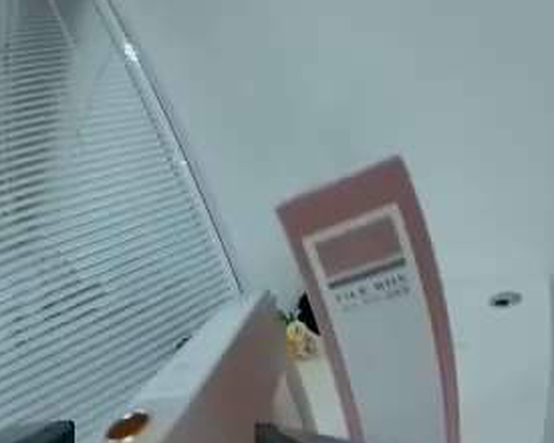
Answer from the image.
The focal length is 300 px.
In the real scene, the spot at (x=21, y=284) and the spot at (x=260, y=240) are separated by 0.61m, point to point.
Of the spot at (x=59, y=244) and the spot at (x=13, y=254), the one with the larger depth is the spot at (x=59, y=244).
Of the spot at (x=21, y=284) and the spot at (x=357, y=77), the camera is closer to the spot at (x=21, y=284).
